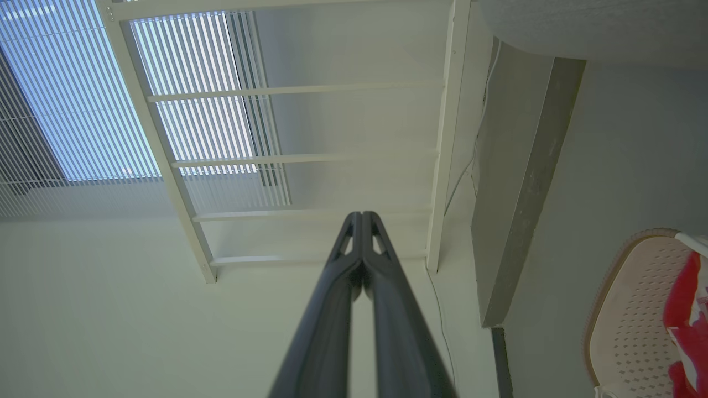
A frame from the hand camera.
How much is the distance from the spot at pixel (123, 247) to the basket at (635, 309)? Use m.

1.479 m.

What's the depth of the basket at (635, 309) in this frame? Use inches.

14.5 in.

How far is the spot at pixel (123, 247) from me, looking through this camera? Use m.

1.045 m.

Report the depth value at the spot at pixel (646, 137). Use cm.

42.5 cm.

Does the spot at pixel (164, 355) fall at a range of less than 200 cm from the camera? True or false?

True.

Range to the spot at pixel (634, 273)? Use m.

0.344 m.

